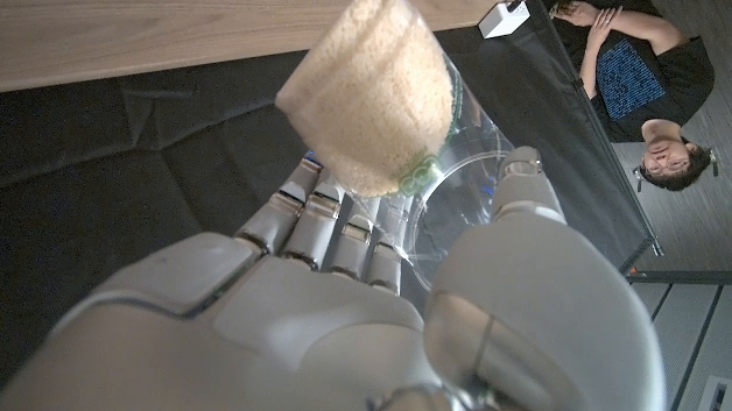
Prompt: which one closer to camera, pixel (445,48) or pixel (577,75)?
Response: pixel (445,48)

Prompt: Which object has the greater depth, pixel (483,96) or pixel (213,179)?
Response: pixel (483,96)

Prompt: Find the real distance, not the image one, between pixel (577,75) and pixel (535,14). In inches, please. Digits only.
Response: 9.7

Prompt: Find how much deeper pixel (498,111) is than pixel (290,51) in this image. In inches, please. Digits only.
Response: 7.7

